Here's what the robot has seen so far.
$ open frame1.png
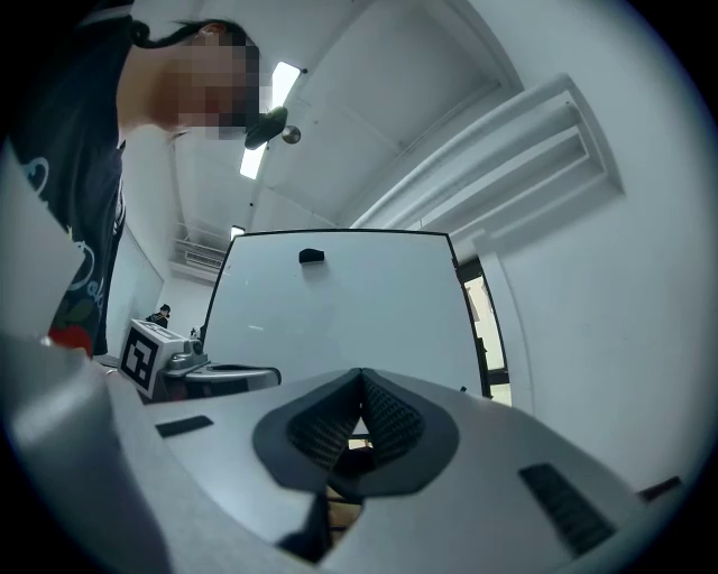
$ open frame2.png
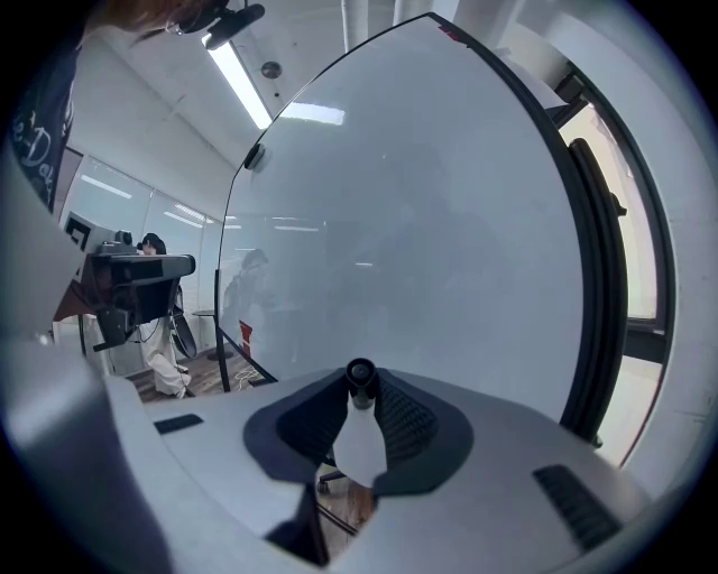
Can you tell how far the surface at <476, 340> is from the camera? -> 12.2 centimetres.
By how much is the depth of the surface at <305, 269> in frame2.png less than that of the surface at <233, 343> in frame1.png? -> 31.9 centimetres.
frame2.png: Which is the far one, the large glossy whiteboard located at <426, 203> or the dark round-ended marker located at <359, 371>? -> The large glossy whiteboard.
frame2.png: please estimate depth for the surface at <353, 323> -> 19.9 centimetres.
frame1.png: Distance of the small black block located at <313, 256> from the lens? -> 72.9 centimetres.
